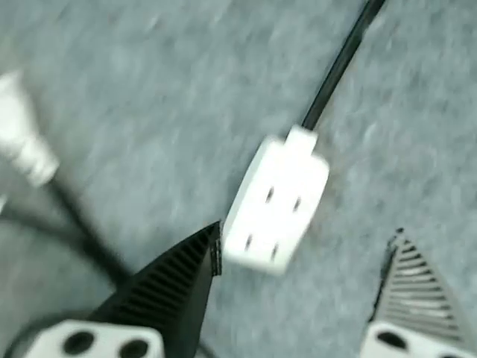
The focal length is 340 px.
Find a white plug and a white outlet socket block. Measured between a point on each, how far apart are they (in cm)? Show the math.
White plug: pixel (22, 150), depth ≈ 14.6 cm
White outlet socket block: pixel (275, 200), depth ≈ 14.7 cm
Gap across the image ≈ 11.1 cm
Depth gap = 14.7 - 14.6 = 0.1 cm
Straight-line distance = √(gap across the image² + depth gap²) = √(11.1² + 0.1²) = 11.1 cm
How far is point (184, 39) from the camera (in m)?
0.129
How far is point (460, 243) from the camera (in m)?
0.169
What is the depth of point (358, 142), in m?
0.146
